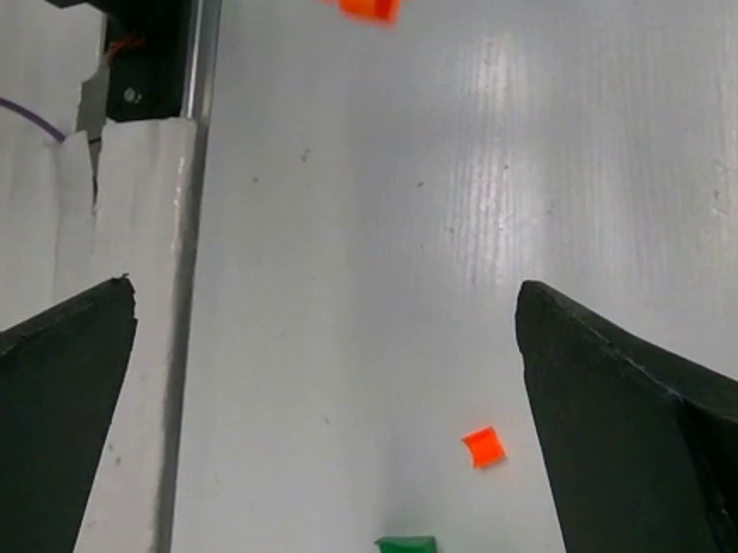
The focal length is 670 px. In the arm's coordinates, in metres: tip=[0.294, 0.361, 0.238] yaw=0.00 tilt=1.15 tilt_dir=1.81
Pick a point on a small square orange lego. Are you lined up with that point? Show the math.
Small square orange lego: at (486, 445)
Going straight down, the gripper lands at: (540, 331)
Error right in the image ≈ -0.029 m
Error up in the image ≈ -0.057 m
Image right, in the arm's axes = (cos(yaw), sin(yaw)) = (cos(0.00), sin(0.00)) = (1.000, 0.000)
Image up, in the arm's axes = (-sin(yaw), cos(yaw)) = (0.000, 1.000)
Move = error right × image right + error up × image up = -0.029 × (1.000, 0.000) + (-0.057) × (0.000, 1.000) = (-0.029, -0.057) m
Goal = tip + move = (0.294, 0.361) + (-0.029, -0.057) = (0.265, 0.304) m
Length of the move = √((-0.029)² + (-0.057)²) = 0.064 m
Lined up (within 0.02 m)? 0.064 ≥ 0.02, so no
